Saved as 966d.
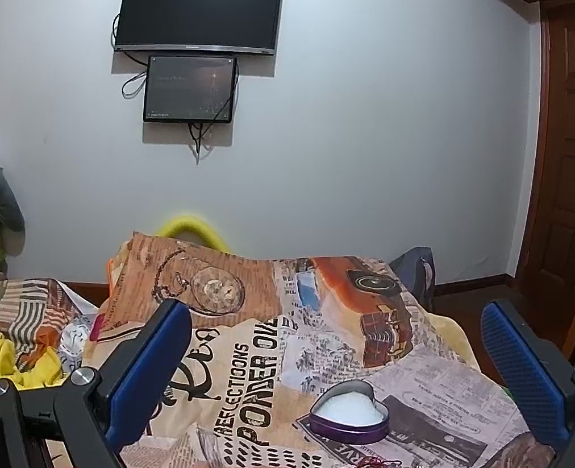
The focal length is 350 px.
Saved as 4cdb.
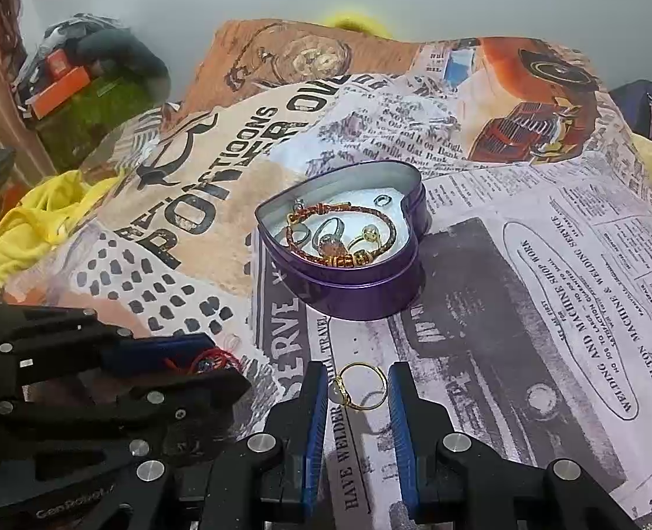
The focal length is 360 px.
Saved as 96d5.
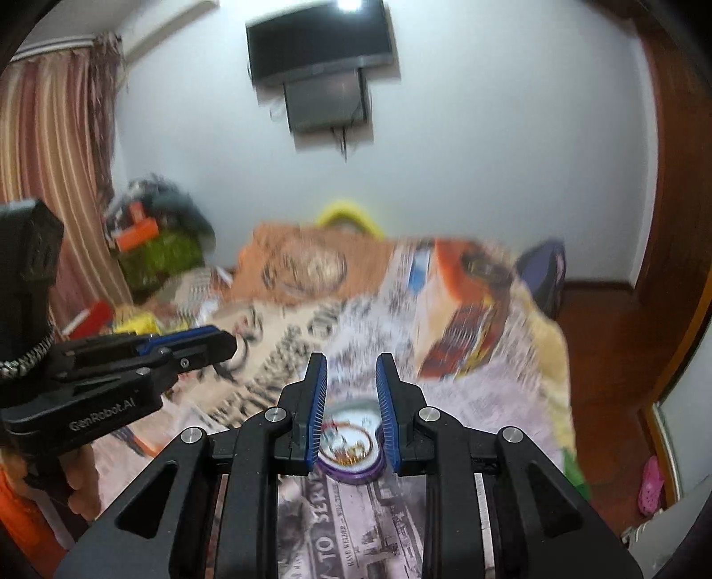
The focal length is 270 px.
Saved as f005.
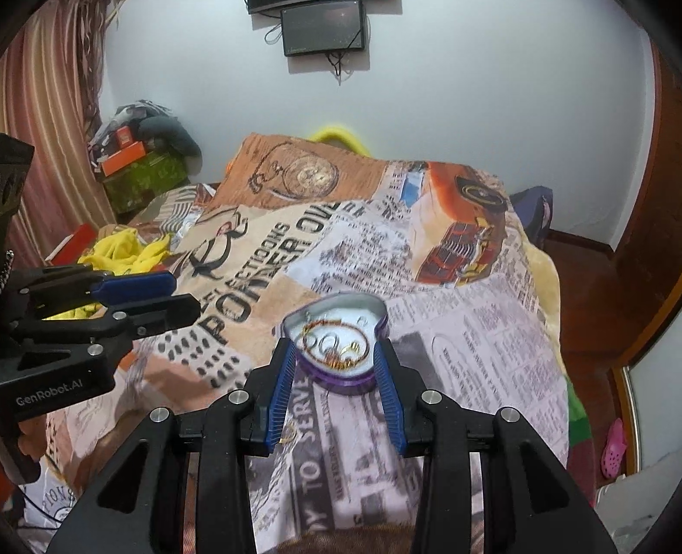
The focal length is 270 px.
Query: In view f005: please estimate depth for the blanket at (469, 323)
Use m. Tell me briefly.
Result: Depth: 0.26 meters.
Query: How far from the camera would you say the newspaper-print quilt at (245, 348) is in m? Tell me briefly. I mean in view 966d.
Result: It's about 0.55 meters away.
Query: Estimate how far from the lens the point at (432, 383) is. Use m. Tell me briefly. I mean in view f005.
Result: It's 0.21 meters away.
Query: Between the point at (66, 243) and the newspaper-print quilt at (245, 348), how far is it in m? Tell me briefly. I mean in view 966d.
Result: Best guess: 1.38 meters.
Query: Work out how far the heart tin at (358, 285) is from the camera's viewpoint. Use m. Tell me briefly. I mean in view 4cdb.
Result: 0.16 meters.
